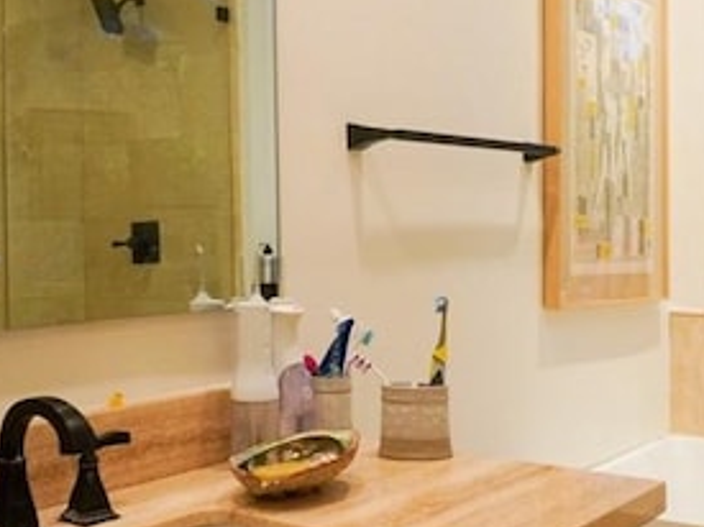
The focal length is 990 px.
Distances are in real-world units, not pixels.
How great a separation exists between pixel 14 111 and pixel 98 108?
134 millimetres

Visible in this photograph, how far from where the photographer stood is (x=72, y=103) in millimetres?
1302

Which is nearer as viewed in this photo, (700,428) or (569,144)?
(569,144)

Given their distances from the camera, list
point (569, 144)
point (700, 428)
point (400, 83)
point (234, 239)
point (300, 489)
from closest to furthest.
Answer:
point (300, 489), point (234, 239), point (400, 83), point (569, 144), point (700, 428)

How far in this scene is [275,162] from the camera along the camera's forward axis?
5.17 feet

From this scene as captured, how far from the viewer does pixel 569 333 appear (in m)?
2.48

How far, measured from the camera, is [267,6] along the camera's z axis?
156cm

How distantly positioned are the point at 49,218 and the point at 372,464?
23.1 inches

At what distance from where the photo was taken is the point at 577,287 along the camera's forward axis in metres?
2.44

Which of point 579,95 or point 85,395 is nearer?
point 85,395

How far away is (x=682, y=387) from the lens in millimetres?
3064

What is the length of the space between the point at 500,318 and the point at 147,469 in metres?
1.04

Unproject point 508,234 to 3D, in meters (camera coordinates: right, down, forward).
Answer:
(0.35, -0.07, 2.21)

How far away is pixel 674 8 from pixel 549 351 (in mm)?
1346

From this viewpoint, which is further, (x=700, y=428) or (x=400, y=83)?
(x=700, y=428)

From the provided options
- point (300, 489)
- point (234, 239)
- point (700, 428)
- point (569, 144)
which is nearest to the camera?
point (300, 489)

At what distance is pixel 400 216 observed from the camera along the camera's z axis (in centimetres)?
187

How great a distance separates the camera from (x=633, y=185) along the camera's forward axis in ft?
8.88

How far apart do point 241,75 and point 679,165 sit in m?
1.97

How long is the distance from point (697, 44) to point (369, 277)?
1.78m

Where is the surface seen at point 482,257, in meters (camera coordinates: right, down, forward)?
(0.28, -0.02, 2.12)

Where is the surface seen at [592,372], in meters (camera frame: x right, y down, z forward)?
(0.63, 0.28, 2.61)

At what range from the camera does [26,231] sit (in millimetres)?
1251
